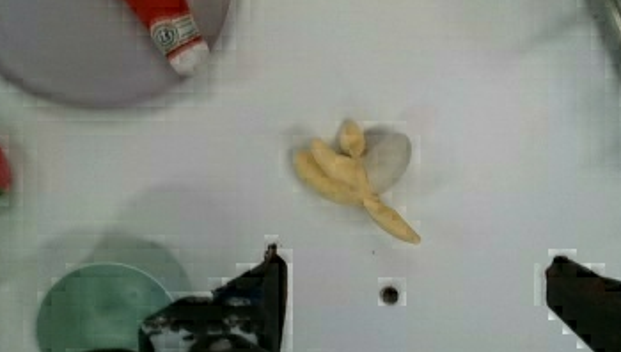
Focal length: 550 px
In this image, the depth of the surface at <171, 274> is roughly 480 millimetres.
In this image, the depth of the surface at <121, 342> is roughly 468 millimetres.
In this image, the depth of the surface at <252, 308> is roughly 120 millimetres.
In this image, the depth of the surface at <604, 253> is roughly 480 millimetres.
In this image, the depth of the surface at <226, 265> is roughly 482 millimetres.
In this image, the depth of the surface at <213, 274> is roughly 481 millimetres.
